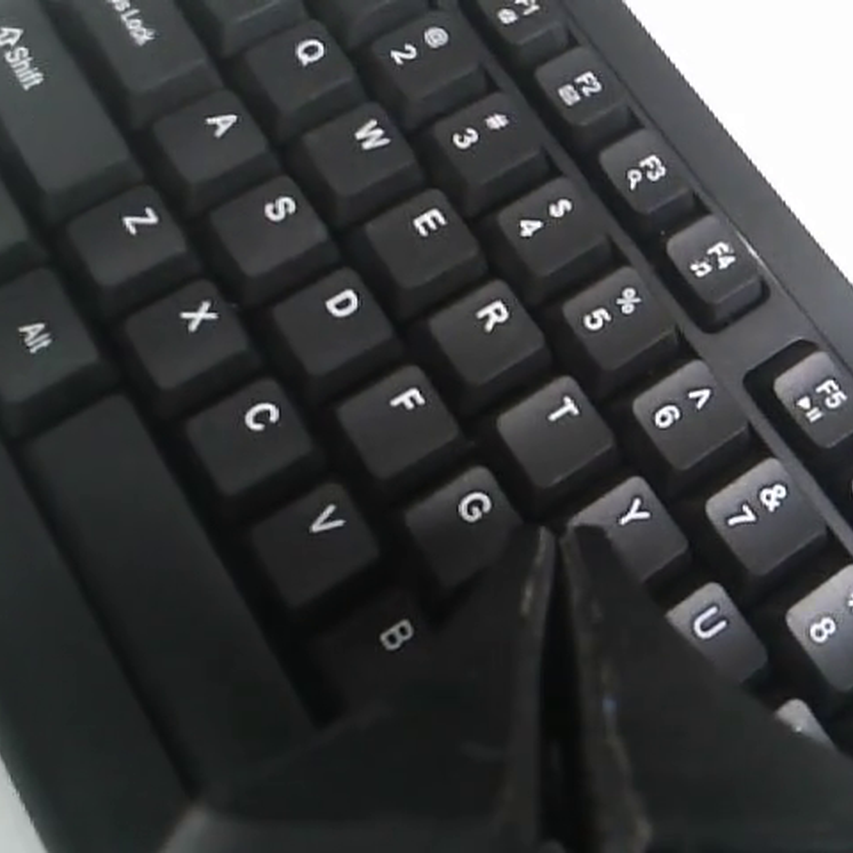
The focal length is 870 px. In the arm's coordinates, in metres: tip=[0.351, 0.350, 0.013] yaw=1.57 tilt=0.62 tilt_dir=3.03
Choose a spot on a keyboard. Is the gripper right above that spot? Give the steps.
Keyboard: pixel (361, 285)
Spot straight below the gripper: (552, 637)
Offset right in the image ≈ -0.030 m
Offset up in the image ≈ 0.052 m
Image right, in the arm's axes = (cos(yaw), sin(yaw)) = (cos(1.57), sin(1.57)) = (0.001, 1.000)
Image up, in the arm's axes = (-sin(yaw), cos(yaw)) = (-1.000, 0.001)
Move = offset right × image right + offset up × image up = -0.030 × (0.001, 1.000) + 0.052 × (-1.000, 0.001) = (-0.052, -0.030) m
Goal = tip + move = (0.351, 0.350) + (-0.052, -0.030) = (0.299, 0.320) m
Length of the move = √((-0.052)² + (-0.030)²) = 0.060 m
Lined up (within 0.02 m)? 0.060 ≥ 0.02, so no
